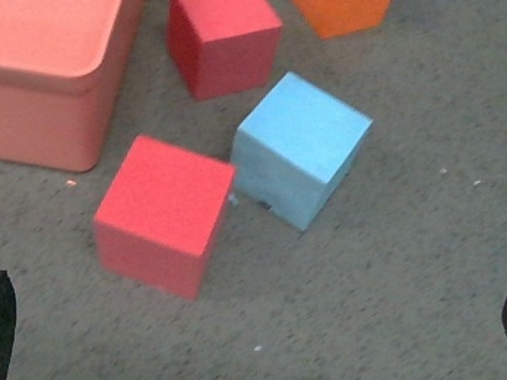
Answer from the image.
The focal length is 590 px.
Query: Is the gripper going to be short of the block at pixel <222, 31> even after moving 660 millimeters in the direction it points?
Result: No
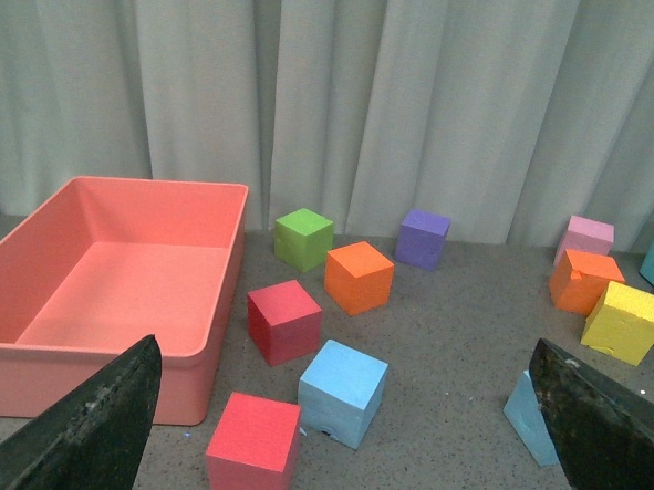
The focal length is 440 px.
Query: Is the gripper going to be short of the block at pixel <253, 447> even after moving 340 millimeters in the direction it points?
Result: No
